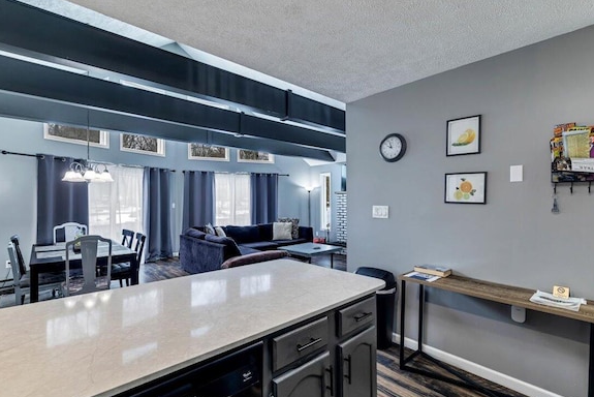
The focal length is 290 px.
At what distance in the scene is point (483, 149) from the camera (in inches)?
89.6

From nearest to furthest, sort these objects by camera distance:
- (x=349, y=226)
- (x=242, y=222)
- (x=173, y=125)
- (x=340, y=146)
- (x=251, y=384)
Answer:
(x=251, y=384) → (x=349, y=226) → (x=173, y=125) → (x=340, y=146) → (x=242, y=222)

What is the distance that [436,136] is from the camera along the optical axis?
254 centimetres

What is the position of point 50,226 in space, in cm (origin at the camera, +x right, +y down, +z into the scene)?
(-442, 51, 510)

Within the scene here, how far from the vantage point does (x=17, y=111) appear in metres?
3.36

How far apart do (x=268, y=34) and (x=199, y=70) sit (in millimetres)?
957

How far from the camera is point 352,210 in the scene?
10.5 feet

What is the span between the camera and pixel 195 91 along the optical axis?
2.56 metres

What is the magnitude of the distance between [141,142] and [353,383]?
689 centimetres

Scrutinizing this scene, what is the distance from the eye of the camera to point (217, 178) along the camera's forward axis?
25.8 ft

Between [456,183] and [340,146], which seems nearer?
[456,183]

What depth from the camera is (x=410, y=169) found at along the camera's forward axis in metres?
2.71

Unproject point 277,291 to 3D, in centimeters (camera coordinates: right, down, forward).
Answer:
(-10, 48, 150)

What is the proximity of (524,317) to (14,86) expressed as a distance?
4.37 m

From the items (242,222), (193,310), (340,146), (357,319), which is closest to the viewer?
(193,310)

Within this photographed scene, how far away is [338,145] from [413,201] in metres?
3.43

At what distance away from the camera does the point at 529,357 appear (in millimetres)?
2043

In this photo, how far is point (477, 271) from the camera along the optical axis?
7.54ft

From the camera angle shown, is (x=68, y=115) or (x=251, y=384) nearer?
(x=251, y=384)

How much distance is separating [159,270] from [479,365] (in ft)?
18.4

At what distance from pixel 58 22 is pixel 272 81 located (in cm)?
271

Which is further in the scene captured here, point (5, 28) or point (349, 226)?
point (349, 226)

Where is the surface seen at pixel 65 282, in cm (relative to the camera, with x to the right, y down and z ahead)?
(-278, 101, 342)
